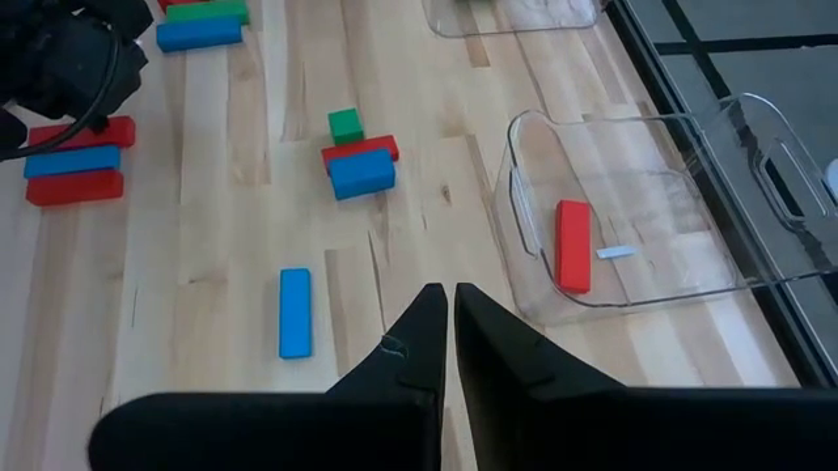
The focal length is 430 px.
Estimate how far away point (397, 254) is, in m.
0.402
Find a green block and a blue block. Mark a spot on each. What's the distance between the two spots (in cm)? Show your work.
Green block: pixel (345, 119), depth ≈ 42.7 cm
Blue block: pixel (362, 172), depth ≈ 40.3 cm
Gap across the image ≈ 6.0 cm
Depth gap = 42.7 - 40.3 = 2.4 cm
Straight-line distance = √(gap across the image² + depth gap²) = √(6.0² + 2.4²) = 6.5 cm
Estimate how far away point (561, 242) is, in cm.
39.9
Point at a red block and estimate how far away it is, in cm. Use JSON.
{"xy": [68, 189], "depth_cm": 39.0}
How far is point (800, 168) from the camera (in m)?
0.359
